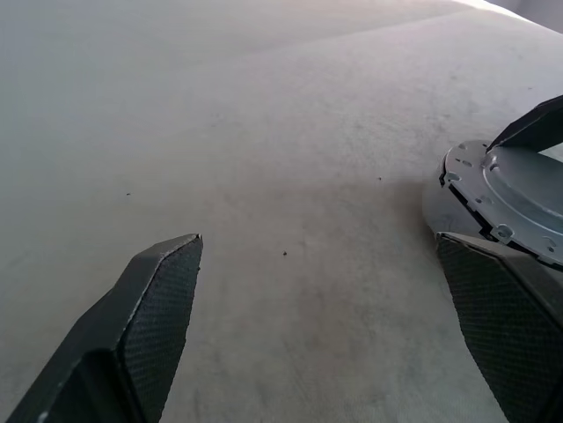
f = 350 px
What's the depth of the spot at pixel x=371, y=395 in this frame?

Approximately 3.9 inches.

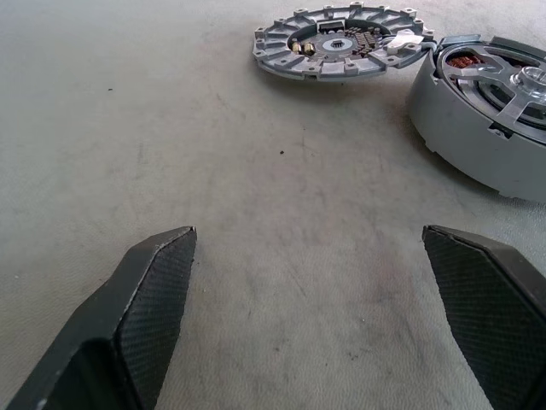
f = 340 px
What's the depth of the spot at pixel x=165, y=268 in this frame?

Approximately 3.0 inches.

